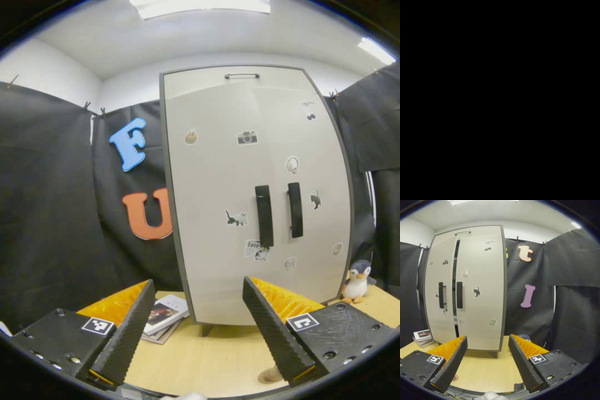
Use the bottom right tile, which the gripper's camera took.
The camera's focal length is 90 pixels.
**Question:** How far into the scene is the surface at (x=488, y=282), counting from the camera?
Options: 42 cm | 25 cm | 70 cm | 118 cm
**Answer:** 42 cm

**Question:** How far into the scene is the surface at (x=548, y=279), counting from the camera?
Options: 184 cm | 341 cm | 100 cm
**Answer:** 100 cm

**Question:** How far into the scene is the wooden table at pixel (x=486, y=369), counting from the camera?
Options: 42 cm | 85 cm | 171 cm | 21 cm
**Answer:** 42 cm

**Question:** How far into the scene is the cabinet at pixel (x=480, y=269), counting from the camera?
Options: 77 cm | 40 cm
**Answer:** 40 cm

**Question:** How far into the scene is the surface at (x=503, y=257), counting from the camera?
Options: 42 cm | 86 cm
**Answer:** 42 cm

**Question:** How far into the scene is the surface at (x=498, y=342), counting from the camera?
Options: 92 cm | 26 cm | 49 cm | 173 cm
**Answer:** 49 cm

